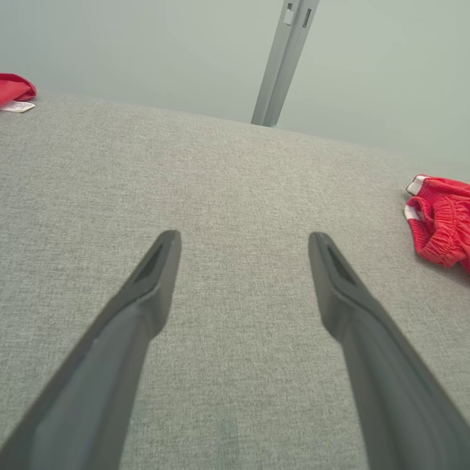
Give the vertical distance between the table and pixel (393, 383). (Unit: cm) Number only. 13.0
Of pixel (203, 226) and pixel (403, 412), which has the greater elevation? pixel (403, 412)
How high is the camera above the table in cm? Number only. 18.6
